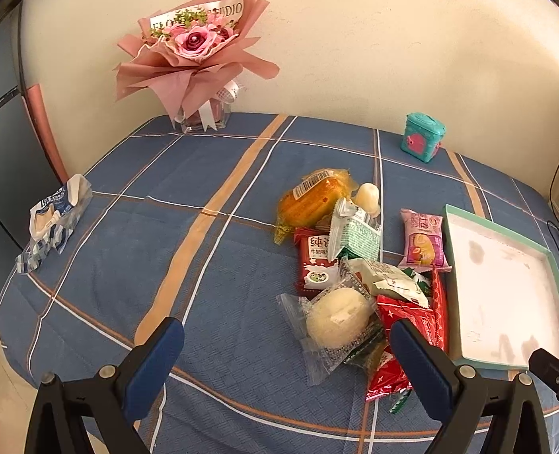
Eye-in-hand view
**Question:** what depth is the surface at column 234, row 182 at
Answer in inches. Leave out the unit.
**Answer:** 14.9

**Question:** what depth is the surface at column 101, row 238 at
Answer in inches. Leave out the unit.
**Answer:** 12.0

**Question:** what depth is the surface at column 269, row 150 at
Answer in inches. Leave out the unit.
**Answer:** 17.4

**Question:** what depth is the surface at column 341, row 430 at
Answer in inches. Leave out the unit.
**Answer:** 5.9

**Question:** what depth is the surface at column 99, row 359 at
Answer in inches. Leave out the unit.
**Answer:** 7.3

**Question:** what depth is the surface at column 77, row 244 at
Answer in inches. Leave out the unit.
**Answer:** 11.7

